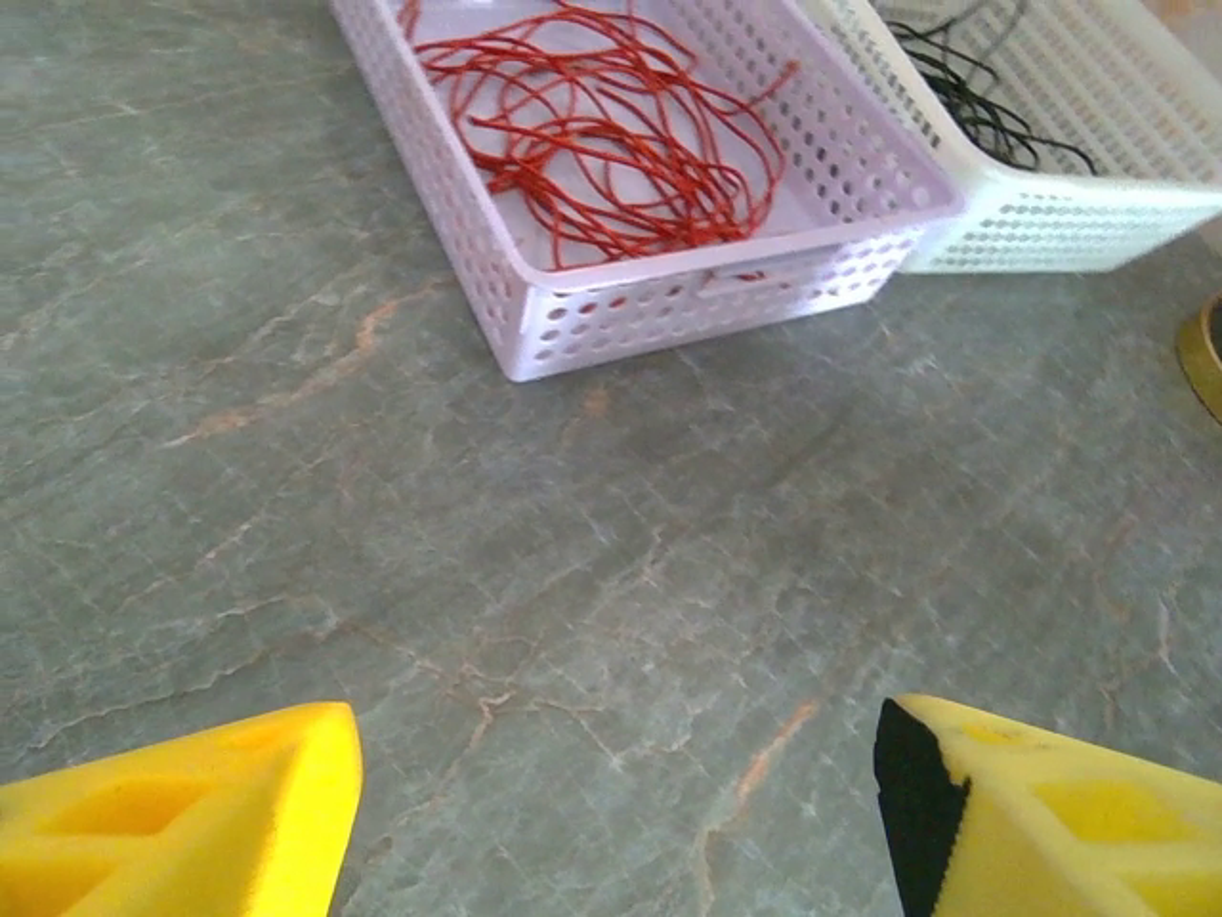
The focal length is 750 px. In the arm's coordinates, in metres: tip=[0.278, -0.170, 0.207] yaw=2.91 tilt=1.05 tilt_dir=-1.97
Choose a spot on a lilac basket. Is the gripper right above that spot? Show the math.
Lilac basket: pixel (669, 306)
Where the gripper would land: (457, 869)
Error right in the picture ≈ 0.070 m
Error up in the picture ≈ 0.229 m
Picture right, in the arm's axes = (cos(yaw), sin(yaw)) = (cos(2.91), sin(2.91)) = (-0.973, 0.230)
Picture up, in the arm's axes = (-sin(yaw), cos(yaw)) = (-0.230, -0.973)
Move = error right × picture right + error up × picture up = 0.070 × (-0.973, 0.230) + 0.229 × (-0.230, -0.973) = (-0.121, -0.207) m
Goal = tip + move = (0.278, -0.170) + (-0.121, -0.207) = (0.157, -0.377) m
Distance to move = √((-0.121)² + (-0.207)²) = 0.240 m
Lined up (within 0.02 m)? 0.240 ≥ 0.02, so no
